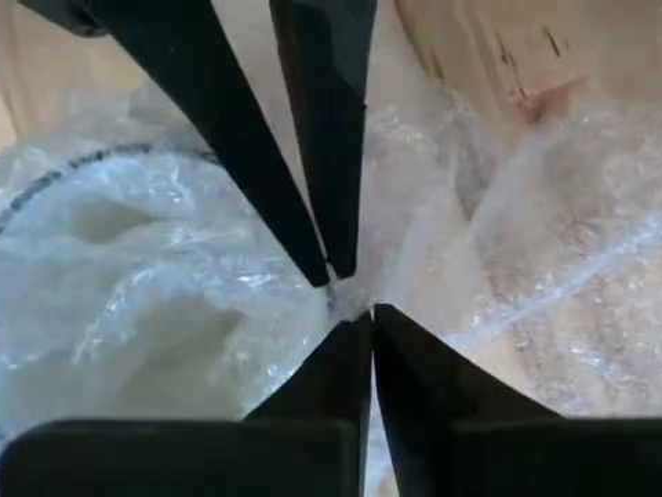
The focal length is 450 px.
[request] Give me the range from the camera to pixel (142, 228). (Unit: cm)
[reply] 18.4
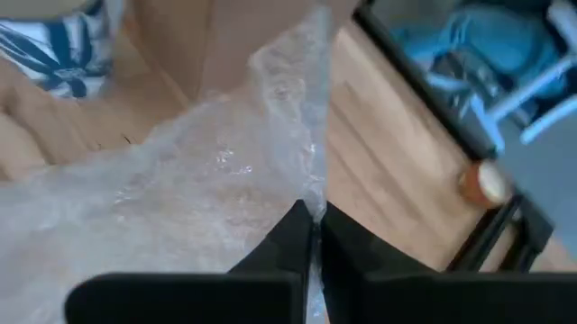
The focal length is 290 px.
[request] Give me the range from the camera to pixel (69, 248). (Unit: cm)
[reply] 22.6
